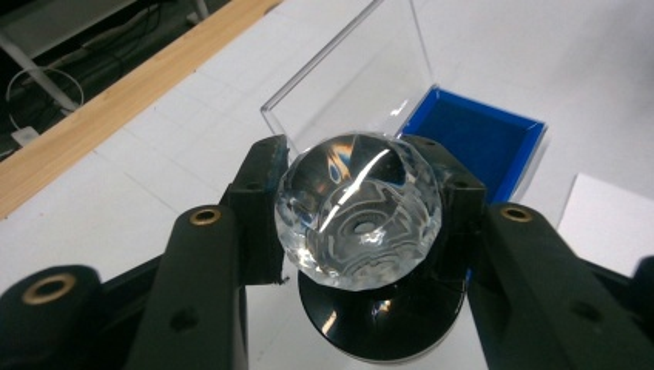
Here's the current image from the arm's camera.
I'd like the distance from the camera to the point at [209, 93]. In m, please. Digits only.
0.316
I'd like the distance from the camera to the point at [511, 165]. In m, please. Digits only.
0.217
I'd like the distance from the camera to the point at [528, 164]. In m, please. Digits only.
0.219
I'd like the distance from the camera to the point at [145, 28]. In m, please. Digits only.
1.656
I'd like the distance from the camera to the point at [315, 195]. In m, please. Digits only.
0.087
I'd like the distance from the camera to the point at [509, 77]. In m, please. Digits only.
0.282
